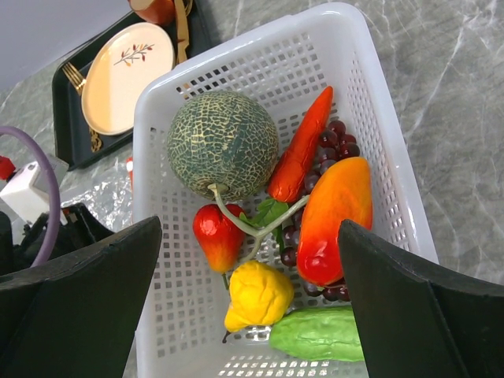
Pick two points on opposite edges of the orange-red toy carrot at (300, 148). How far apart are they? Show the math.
Real size ~ 14.3 cm
Endpoints: (279, 200), (327, 87)
Apparent size = sqrt((327 - 279)**2 + (200 - 87)**2) = 123 px
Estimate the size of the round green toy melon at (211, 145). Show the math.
Real size ~ 11.1 cm
Endpoints: (168, 145), (278, 145)
Apparent size = 278 - 168 = 110 px
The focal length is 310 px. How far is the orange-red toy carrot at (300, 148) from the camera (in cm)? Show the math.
Distance from the camera = focal length * real size / apparent size = 310 * 14.3 / 123 = 36.0 cm
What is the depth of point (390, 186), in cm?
24.6
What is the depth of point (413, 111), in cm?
33.4
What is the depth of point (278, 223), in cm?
30.3
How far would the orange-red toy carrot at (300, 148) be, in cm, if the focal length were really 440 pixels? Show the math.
Distance from the camera = focal length * real size / apparent size = 440 * 14.3 / 123 = 51.2 cm
